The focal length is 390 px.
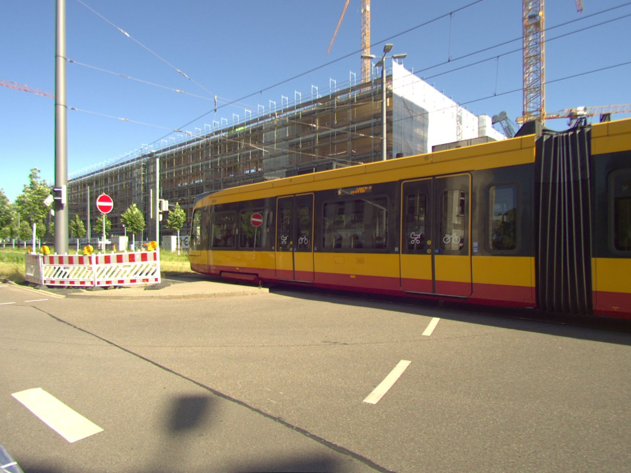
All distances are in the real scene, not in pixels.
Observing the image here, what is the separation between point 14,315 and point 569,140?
11.0 meters

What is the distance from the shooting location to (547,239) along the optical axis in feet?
22.6

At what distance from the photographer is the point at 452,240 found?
821 cm

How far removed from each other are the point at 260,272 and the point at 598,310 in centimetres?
823

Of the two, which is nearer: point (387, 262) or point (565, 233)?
point (565, 233)

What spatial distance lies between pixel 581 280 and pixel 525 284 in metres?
0.85

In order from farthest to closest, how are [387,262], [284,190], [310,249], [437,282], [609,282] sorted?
[284,190] → [310,249] → [387,262] → [437,282] → [609,282]

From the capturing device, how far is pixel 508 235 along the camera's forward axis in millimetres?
7579

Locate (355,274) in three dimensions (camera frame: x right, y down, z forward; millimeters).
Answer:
(953, 890, 9575)

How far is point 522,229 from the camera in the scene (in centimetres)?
731

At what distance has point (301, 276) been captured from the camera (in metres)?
10.8

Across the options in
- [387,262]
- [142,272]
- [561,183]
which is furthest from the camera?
[142,272]

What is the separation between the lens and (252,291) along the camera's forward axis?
10534 mm

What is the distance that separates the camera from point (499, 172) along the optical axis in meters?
7.54

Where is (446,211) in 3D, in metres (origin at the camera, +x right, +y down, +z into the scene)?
(2.63, -0.49, 8.16)

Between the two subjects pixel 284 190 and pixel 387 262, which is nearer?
pixel 387 262

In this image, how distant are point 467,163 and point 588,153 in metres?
1.92

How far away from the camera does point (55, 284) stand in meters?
11.9

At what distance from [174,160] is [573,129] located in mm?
78459

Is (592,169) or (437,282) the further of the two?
(437,282)

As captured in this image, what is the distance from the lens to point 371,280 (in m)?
9.26

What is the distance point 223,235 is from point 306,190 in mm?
4145

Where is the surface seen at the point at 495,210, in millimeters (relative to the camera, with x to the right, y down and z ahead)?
(3283, -463, 7455)
